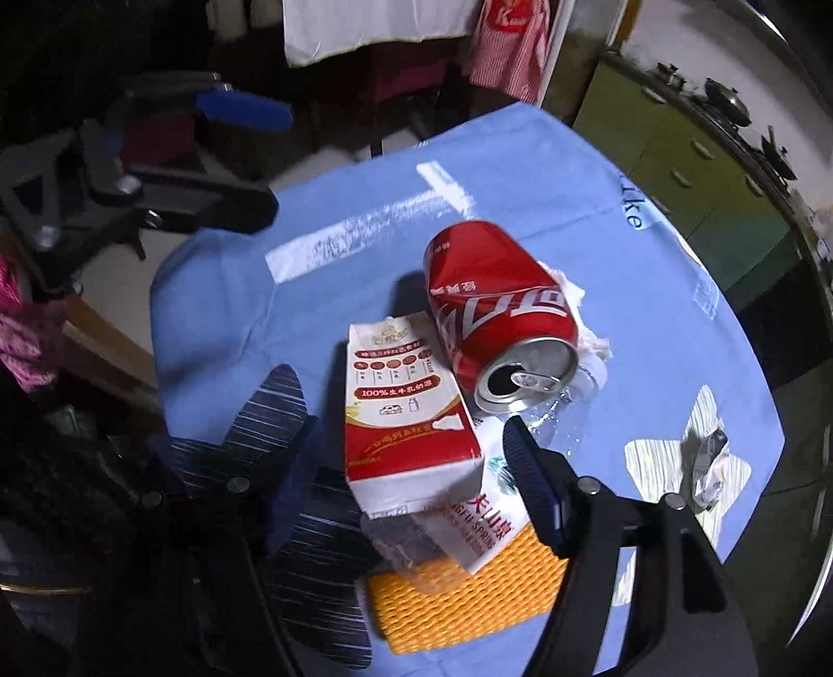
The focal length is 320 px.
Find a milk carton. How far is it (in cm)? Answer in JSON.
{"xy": [406, 412], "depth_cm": 13.6}
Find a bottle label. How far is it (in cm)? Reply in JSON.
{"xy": [484, 531], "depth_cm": 12.7}
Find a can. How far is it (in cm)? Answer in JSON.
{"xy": [495, 302], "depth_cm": 14.4}
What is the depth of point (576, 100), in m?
1.130
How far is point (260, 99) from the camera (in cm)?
12.6
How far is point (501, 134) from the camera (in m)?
0.362
